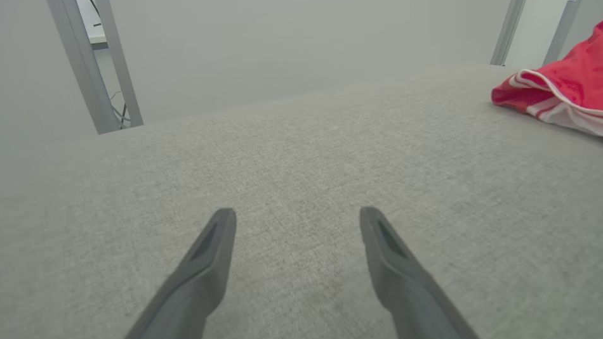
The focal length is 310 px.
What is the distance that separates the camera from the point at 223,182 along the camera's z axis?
0.553 feet

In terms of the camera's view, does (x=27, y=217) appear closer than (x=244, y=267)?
No

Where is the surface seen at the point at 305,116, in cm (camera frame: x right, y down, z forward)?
(0.3, -4.3, 26.0)

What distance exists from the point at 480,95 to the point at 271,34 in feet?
1.283

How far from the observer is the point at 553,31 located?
814 mm

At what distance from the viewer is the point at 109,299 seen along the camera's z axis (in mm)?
106

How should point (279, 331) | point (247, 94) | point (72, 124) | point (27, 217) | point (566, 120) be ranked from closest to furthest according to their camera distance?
point (279, 331) → point (27, 217) → point (566, 120) → point (72, 124) → point (247, 94)

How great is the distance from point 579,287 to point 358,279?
8.8 cm

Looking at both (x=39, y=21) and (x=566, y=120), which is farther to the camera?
(x=39, y=21)

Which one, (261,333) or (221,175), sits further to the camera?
(221,175)

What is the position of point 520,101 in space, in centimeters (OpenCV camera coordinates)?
(18.9, -5.9, 26.9)

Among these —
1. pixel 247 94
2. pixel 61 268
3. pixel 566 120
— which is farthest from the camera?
pixel 247 94

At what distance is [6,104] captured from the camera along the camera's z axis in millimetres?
420

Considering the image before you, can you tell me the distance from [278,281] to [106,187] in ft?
0.380

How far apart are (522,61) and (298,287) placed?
1066mm

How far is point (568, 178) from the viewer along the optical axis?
18.2cm

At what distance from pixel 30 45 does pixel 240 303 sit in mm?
499

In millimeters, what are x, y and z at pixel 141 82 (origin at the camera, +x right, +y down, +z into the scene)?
(-257, -139, 507)

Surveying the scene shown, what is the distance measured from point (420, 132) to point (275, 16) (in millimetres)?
436

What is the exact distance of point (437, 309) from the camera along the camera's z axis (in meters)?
0.063

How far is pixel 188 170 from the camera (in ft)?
0.593

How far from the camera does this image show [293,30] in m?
0.594

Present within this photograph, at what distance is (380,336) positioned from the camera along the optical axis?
0.095 m
